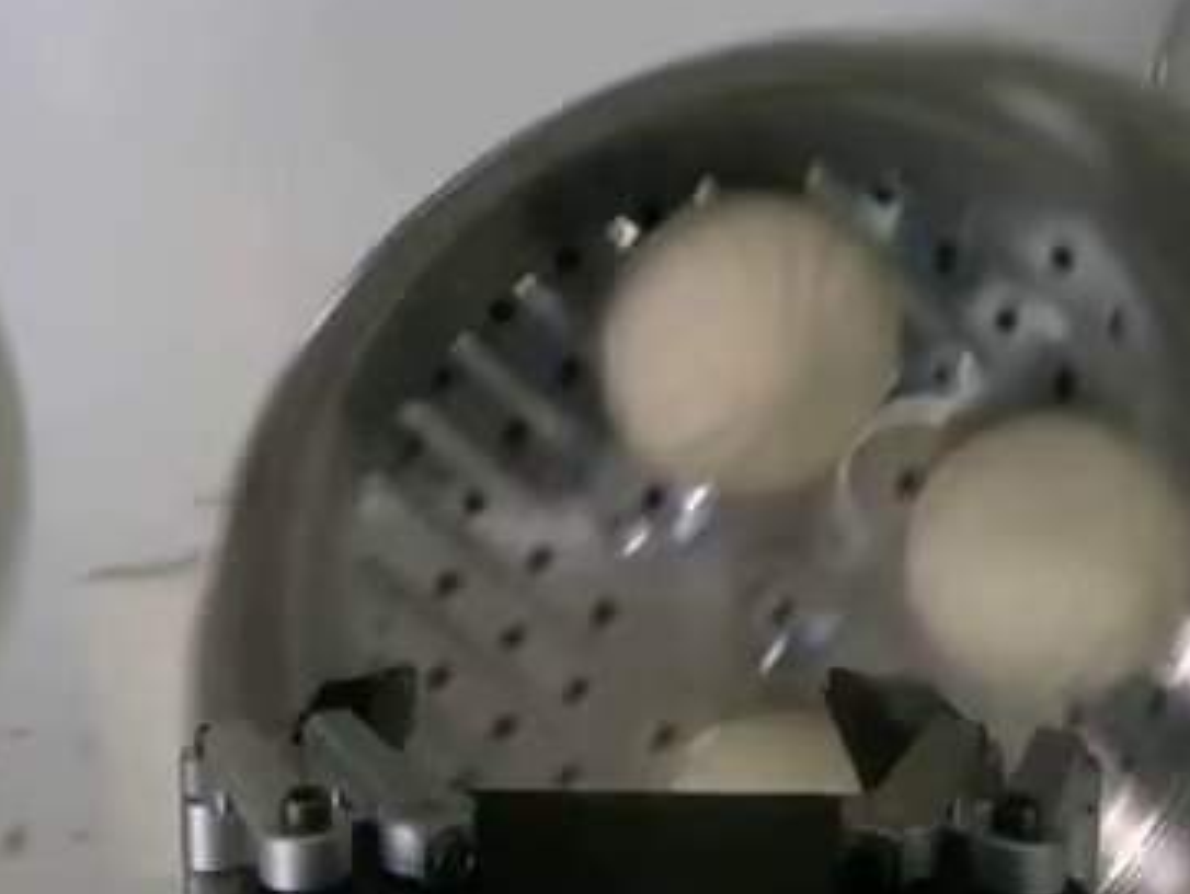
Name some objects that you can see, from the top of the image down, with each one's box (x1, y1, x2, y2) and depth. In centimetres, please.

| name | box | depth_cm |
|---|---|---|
| white steamed bun | [598, 194, 897, 493] | 25.4 |
| white steamed bun | [671, 710, 861, 795] | 30.7 |

